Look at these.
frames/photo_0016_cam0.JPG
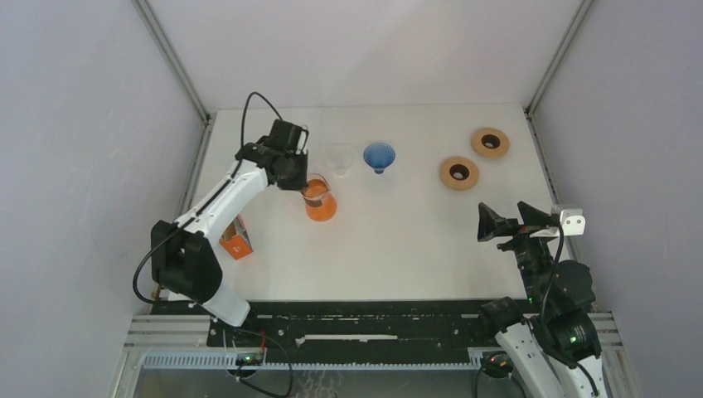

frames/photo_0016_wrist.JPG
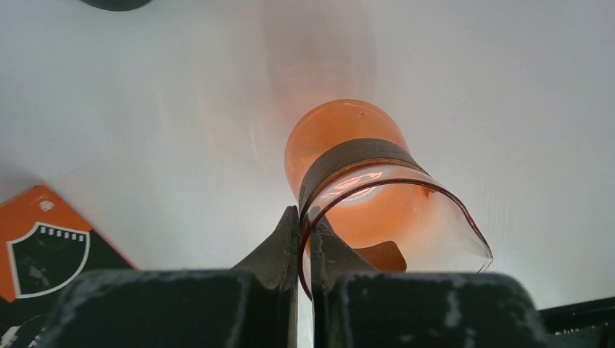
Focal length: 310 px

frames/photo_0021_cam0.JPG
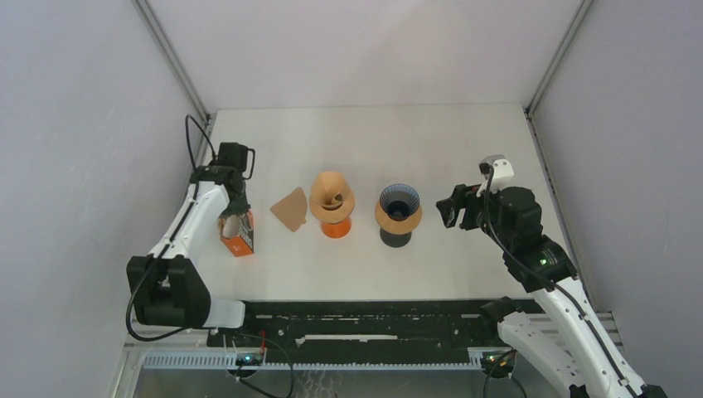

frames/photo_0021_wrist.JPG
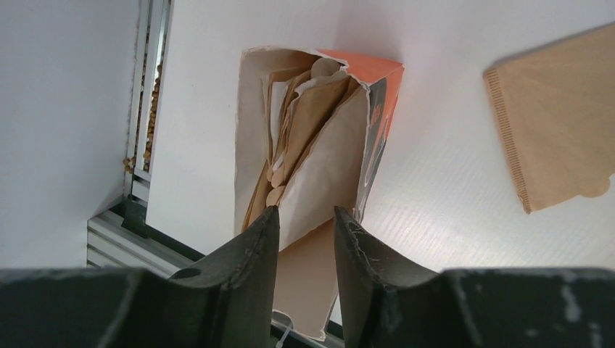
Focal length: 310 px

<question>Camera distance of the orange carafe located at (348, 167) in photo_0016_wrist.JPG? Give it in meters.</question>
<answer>0.136m</answer>
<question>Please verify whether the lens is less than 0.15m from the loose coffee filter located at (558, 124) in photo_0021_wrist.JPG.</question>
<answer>no</answer>
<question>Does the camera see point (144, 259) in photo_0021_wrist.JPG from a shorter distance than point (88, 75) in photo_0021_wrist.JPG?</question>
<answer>no</answer>
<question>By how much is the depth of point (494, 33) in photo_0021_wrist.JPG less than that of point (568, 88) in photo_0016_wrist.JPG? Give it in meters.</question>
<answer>0.088m</answer>
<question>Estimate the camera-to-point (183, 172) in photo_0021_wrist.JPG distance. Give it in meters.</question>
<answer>0.321m</answer>
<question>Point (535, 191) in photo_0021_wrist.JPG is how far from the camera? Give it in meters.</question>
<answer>0.231m</answer>
